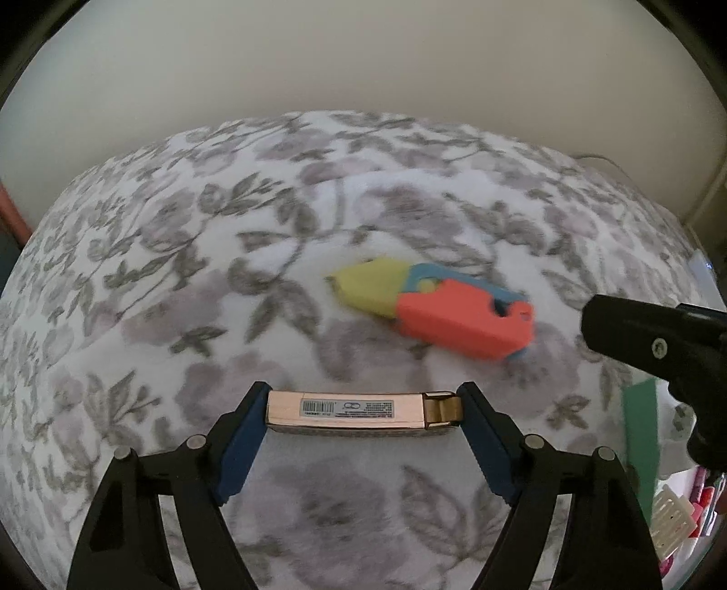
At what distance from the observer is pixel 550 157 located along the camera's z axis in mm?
245

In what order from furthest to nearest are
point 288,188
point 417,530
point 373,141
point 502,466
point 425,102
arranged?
point 425,102 → point 373,141 → point 288,188 → point 417,530 → point 502,466

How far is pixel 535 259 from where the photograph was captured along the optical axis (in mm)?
166

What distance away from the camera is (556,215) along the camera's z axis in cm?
19.0

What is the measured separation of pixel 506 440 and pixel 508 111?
0.382 metres

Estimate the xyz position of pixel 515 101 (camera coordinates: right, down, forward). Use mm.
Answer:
(195, -269, 241)

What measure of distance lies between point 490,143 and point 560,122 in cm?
15.1

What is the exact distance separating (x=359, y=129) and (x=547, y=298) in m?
0.238

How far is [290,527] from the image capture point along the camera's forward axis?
0.095 meters

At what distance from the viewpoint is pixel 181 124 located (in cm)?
29.1

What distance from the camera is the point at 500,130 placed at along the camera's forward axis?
0.281 meters

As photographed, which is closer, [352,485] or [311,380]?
[352,485]

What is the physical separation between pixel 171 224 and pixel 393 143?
0.700 ft

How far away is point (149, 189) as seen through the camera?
0.716 ft

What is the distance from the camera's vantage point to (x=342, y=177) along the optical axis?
0.659 feet

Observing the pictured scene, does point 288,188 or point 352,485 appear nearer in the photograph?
point 352,485

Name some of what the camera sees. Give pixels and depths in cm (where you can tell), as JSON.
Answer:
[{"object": "slim rose-gold box", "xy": [345, 411], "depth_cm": 10.3}, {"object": "green-rimmed white tray", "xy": [640, 436]}]

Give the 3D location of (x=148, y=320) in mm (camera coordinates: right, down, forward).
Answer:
(-129, 5, 132)
